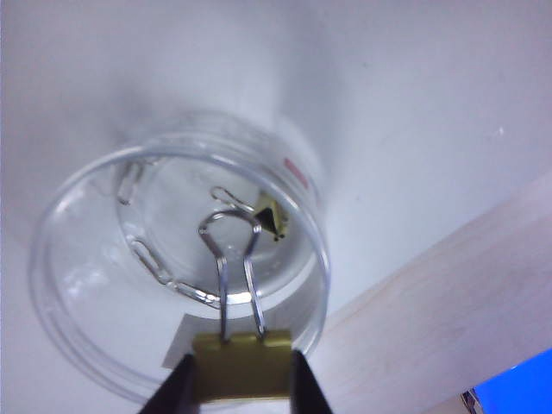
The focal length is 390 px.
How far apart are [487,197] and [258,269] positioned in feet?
0.378

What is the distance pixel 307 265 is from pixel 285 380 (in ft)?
0.334

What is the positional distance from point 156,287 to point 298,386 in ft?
0.471

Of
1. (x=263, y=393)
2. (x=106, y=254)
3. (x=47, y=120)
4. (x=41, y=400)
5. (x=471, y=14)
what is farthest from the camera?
(x=41, y=400)

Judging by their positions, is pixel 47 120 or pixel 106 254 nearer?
pixel 47 120

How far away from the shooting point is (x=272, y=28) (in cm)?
16.0

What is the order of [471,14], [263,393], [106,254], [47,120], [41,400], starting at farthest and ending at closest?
[41,400] → [106,254] → [47,120] → [471,14] → [263,393]

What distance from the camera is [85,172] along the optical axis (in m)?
0.185

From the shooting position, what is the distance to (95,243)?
0.653 ft

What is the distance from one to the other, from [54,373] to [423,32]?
0.869 ft

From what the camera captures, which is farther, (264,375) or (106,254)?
(106,254)

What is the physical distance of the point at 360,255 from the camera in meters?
0.196

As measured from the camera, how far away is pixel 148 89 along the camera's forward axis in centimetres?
17.1

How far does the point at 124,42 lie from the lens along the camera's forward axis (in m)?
0.164

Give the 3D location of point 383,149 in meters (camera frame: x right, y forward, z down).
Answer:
(0.045, 0.176, -0.026)

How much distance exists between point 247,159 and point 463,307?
0.191 meters

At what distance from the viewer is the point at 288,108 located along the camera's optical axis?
6.73 inches

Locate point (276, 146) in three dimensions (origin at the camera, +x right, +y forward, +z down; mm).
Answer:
(-3, 177, -28)

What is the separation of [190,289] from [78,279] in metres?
0.059

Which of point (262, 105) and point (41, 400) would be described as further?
point (41, 400)

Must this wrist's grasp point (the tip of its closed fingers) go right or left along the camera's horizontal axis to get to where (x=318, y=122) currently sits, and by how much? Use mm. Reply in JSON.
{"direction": "right", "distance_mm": 25}

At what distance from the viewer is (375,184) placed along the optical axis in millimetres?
182

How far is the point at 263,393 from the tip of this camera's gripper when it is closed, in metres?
0.010

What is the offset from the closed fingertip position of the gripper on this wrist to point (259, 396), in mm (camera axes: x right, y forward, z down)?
(3, 3, 9)

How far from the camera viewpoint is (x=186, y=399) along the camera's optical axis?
8.1 cm

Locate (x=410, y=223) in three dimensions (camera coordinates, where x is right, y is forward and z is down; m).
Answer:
(0.061, 0.189, 0.008)

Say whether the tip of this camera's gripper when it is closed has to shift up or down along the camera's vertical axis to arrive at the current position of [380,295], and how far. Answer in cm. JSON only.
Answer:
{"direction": "down", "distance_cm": 2.2}
